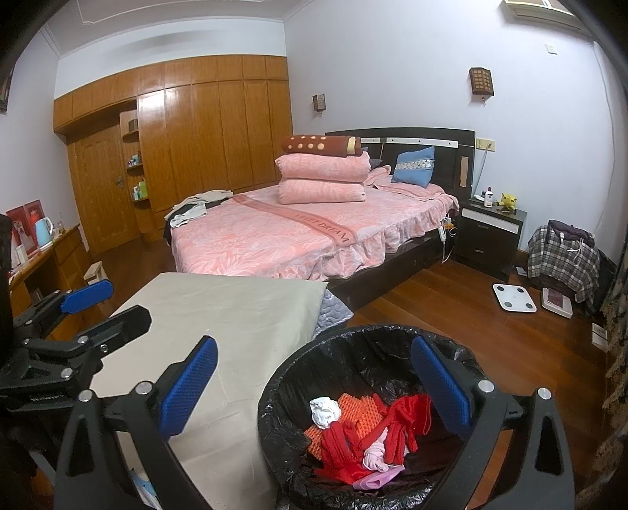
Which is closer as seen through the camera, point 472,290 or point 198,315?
point 198,315

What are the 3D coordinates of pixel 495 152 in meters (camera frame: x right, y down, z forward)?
(1.426, -0.915, 1.329)

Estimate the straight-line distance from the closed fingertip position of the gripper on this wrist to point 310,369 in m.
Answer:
0.294

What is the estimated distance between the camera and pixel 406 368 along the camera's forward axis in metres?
0.410

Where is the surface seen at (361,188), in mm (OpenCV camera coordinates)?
(313, -523, 1510)

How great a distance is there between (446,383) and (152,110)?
3599 millimetres

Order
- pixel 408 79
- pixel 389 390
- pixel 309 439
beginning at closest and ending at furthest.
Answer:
pixel 309 439 < pixel 389 390 < pixel 408 79

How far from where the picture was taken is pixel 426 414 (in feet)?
1.051

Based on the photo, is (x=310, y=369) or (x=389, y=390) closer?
(x=310, y=369)

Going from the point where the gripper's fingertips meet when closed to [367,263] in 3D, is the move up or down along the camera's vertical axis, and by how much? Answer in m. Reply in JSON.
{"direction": "up", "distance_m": 0.059}

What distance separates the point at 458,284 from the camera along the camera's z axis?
1.387m

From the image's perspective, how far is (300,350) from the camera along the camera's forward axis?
40.0 cm

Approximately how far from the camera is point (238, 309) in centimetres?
54.2

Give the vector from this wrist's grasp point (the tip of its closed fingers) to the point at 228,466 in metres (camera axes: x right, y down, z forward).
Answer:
(-0.115, 0.227, 0.096)

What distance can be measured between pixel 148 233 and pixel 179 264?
2384 millimetres

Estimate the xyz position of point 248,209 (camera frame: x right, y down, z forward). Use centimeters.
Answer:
(-45.4, -40.4, 159.0)

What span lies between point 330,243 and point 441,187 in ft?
4.516

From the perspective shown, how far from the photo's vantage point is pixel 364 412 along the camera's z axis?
0.360 metres

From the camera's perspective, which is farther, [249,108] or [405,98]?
[249,108]

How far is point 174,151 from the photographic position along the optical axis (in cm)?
253.1

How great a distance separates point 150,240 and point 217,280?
2993 mm

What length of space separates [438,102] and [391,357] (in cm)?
218.3

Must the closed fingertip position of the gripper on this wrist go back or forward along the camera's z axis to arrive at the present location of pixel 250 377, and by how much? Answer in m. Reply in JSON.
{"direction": "forward", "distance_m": 0.237}

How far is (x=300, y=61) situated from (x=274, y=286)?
12.288 feet

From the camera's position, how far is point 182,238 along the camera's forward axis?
1204mm

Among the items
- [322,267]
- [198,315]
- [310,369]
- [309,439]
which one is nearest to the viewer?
[309,439]

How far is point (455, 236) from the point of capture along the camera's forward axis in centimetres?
157.7
